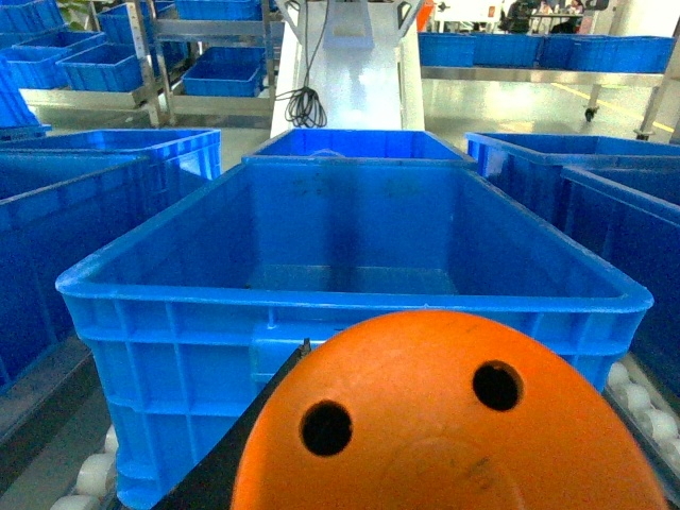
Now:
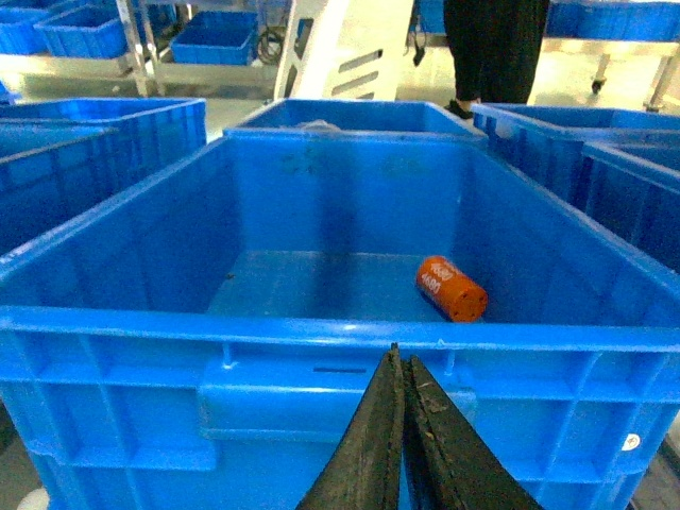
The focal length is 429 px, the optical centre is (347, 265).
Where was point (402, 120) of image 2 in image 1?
[400, 148]
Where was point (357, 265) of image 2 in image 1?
[360, 276]
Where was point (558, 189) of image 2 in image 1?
[541, 208]
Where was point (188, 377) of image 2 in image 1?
[241, 338]
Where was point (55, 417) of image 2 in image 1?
[138, 370]
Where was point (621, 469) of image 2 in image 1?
hidden
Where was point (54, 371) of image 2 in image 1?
[141, 333]
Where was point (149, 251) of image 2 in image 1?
[188, 257]
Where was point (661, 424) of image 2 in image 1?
[598, 377]
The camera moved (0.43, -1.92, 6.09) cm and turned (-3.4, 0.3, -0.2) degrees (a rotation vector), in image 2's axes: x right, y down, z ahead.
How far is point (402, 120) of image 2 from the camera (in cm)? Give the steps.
Match in image 1: (400, 148)
Lens distortion: small
Corrected for the turn = (400, 148) rotated by (3.4, -0.3, 0.2) degrees = (399, 120)
Disparity in x = 399 - 402 = -3 px, too small to triangulate
Depth ≈ 97.6 cm
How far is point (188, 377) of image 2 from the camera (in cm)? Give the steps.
Match in image 1: (241, 338)
Lens distortion: small
Corrected for the turn = (241, 338) rotated by (3.4, -0.3, 0.2) degrees = (239, 312)
Disparity in y = 312 - 377 = -65 px
Pixels from centre = 312 - 265 = 47 px
Depth = (focal length × move down - pixels from centre × move ahead) / disparity = (429 × (-1.92) - 47 × 6.09) / (-65) = (-823.68 - 286.23) / (-65) = -1109.91 / (-65) = 17.1 cm
